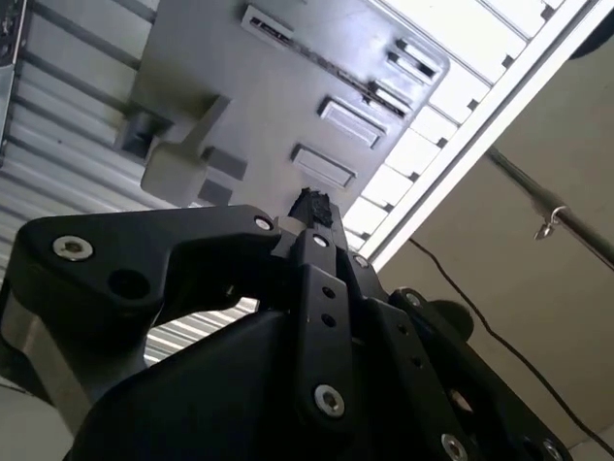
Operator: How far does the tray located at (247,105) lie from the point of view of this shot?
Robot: 31.8 centimeters
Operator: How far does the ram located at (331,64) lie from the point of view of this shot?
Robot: 30.2 centimeters
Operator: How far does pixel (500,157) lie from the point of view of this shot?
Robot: 61.7 centimeters
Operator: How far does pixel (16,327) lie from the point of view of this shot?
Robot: 7.0 centimeters
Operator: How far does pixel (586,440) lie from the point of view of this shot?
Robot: 212.3 centimeters
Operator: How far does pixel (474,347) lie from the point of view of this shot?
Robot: 170.3 centimeters
